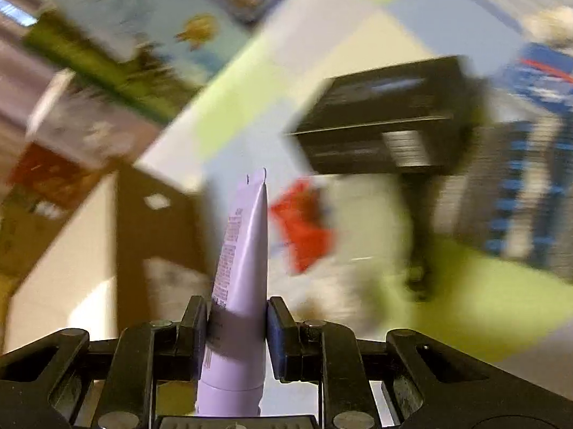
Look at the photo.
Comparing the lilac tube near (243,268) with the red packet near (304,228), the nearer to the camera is the lilac tube.
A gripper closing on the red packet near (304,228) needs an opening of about 3.8 cm.
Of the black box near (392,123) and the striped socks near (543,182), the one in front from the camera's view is the striped socks.
